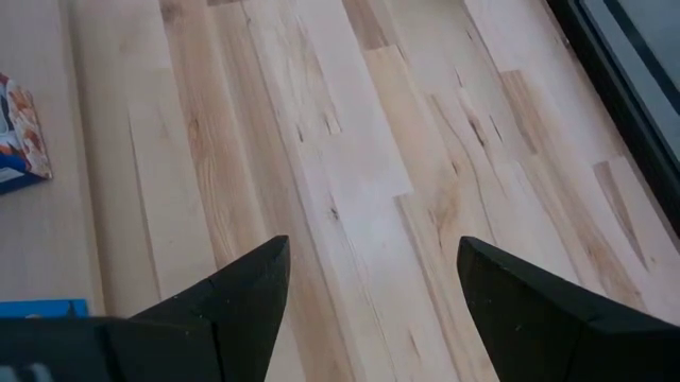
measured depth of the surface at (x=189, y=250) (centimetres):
27
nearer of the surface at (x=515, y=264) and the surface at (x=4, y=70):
surface at (x=515, y=264)
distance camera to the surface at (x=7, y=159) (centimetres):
20
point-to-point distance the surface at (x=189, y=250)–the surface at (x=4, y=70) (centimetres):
19
